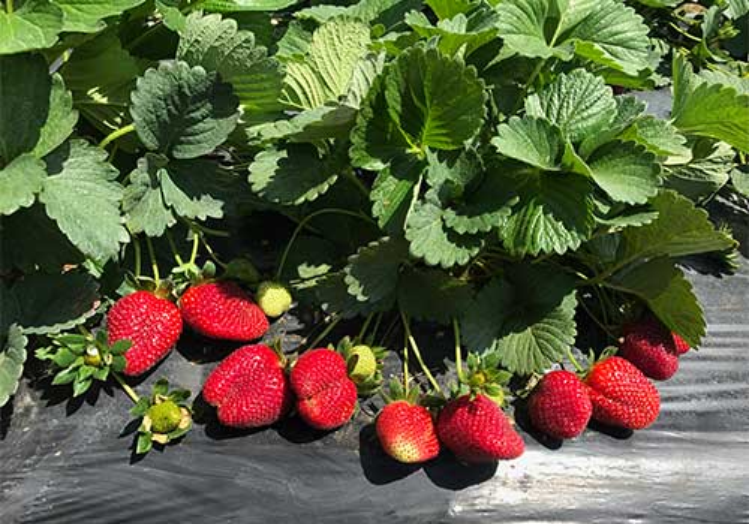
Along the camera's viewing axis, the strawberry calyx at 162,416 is 63.1 centimeters out.
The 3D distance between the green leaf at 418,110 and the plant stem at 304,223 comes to 10.3 centimeters.
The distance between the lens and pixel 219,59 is 66.3 centimeters.
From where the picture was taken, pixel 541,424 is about 65.8 centimeters away.
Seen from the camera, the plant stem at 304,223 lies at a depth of 71.6 centimeters.
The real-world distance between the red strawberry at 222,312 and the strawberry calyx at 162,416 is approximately 6.5 centimeters.
